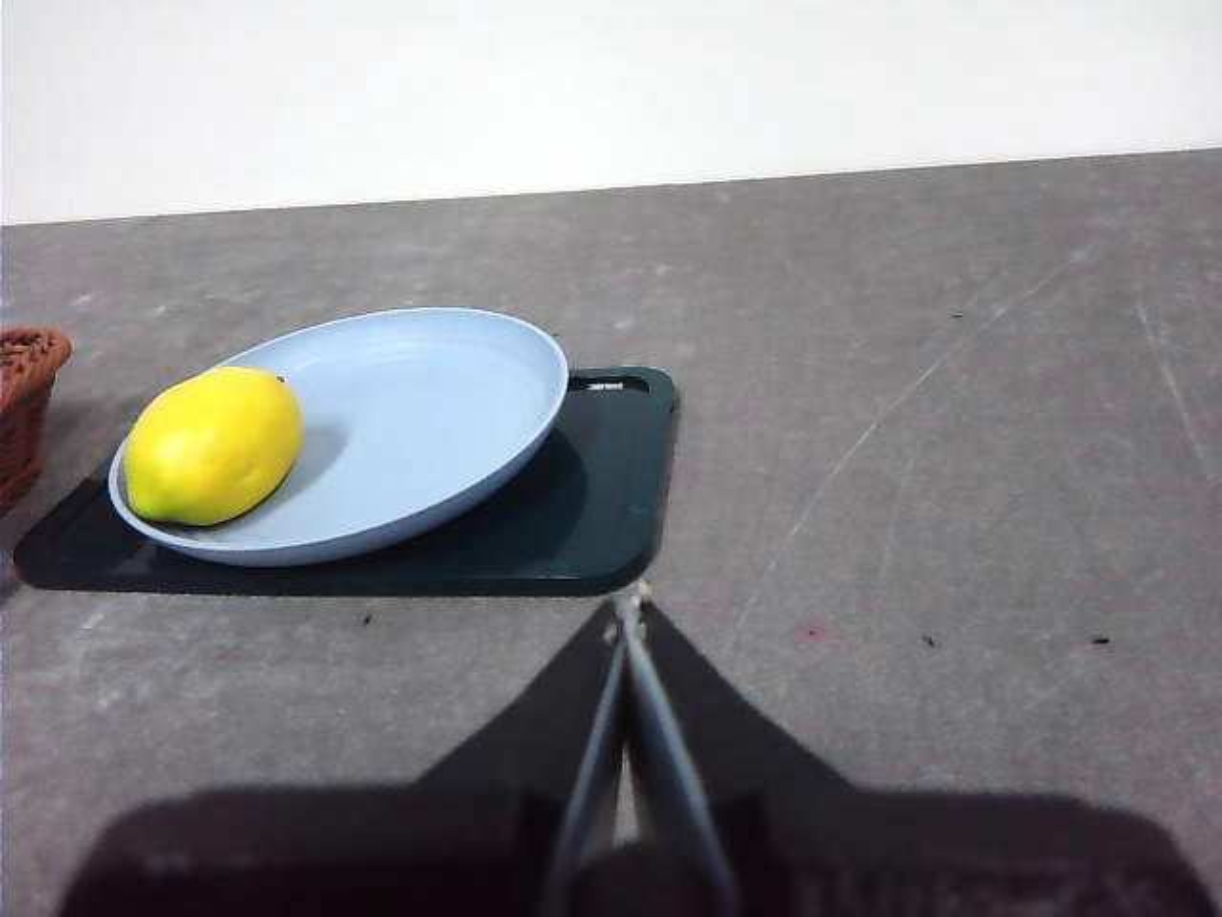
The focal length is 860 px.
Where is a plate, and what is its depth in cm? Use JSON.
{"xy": [426, 402], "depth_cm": 42.8}
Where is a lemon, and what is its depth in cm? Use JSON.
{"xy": [214, 444], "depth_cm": 33.9}
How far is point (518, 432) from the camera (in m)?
0.39
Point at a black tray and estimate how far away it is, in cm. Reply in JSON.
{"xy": [569, 526], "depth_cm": 34.3}
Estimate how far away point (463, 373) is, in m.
0.44
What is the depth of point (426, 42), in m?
0.70
